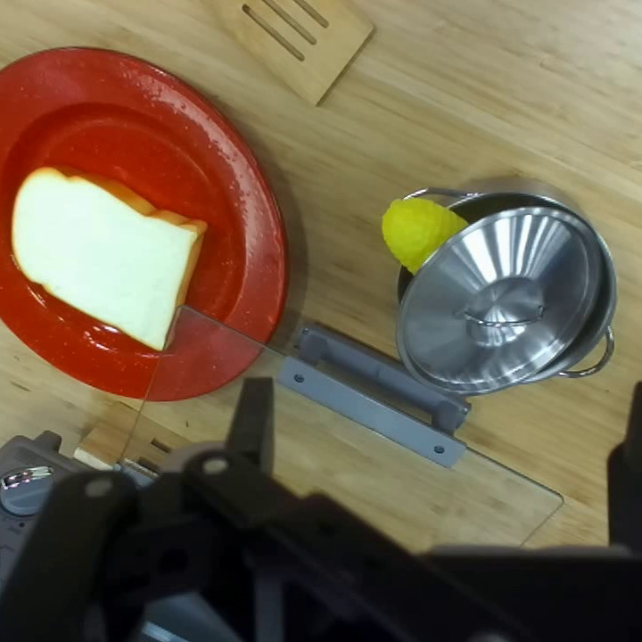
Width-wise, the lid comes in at 12 centimetres.
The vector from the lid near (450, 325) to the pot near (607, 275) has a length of 9 centimetres.
